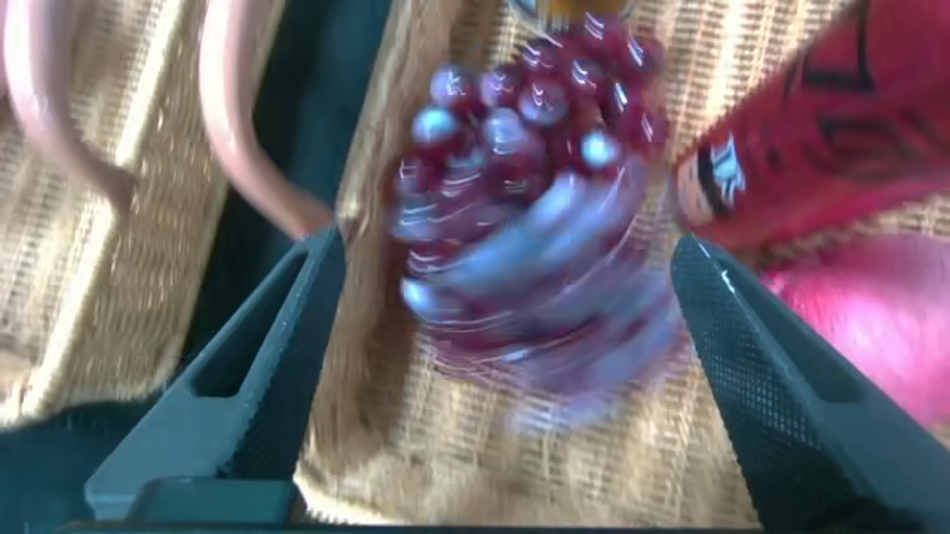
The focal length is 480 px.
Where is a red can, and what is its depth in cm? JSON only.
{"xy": [826, 150], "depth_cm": 12.2}
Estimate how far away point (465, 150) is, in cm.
18.7
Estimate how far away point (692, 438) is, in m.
0.212
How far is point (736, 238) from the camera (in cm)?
18.3
